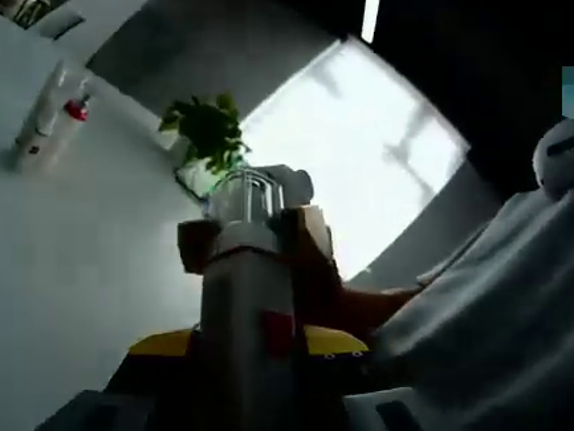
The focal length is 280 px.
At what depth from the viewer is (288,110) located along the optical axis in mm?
2597

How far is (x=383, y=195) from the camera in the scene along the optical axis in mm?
2482

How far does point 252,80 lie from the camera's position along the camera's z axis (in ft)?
8.38

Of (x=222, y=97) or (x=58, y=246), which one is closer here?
(x=58, y=246)

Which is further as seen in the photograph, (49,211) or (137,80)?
(137,80)

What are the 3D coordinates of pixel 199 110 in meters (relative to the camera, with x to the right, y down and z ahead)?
(-0.349, -0.426, 1.046)

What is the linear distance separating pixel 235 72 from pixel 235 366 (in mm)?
2934

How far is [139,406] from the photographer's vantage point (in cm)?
5.3

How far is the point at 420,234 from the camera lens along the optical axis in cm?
242.1

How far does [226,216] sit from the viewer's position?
0.11m

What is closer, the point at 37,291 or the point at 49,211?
the point at 37,291

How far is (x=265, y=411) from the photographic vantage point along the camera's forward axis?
0.07m

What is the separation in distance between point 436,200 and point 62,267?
9.104ft

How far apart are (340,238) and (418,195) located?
857 mm

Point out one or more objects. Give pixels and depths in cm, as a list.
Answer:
- red square (277,334): 8.6 cm
- potted plant (204,130): 104.9 cm

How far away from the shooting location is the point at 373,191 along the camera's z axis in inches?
98.14

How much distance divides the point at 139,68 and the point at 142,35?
51.0cm

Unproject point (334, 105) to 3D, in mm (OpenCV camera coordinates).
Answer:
(486, -1059, 2571)
